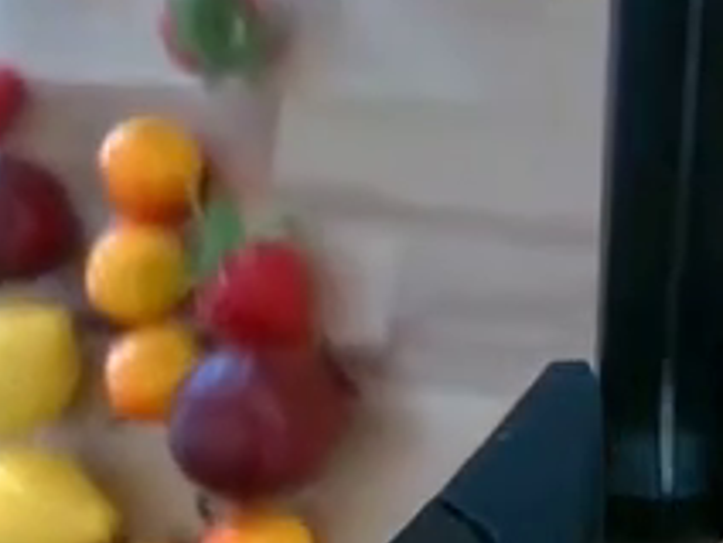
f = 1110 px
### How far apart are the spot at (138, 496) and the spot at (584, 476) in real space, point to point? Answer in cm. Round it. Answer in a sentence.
Going straight from the spot at (138, 496) to the spot at (584, 476) covers 33 cm.

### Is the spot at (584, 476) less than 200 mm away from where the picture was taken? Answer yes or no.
yes

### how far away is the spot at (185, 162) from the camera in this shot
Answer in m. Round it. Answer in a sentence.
Looking through the camera, the spot at (185, 162) is about 0.37 m away.

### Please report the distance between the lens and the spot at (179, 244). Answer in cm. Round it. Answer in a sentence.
In this image, the depth of the spot at (179, 244) is roughly 37 cm.

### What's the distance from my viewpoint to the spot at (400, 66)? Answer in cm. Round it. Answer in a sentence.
In camera coordinates, the spot at (400, 66) has a depth of 34 cm.

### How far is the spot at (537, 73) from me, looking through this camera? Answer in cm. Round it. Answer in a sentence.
The z-distance from the camera to the spot at (537, 73) is 32 cm.

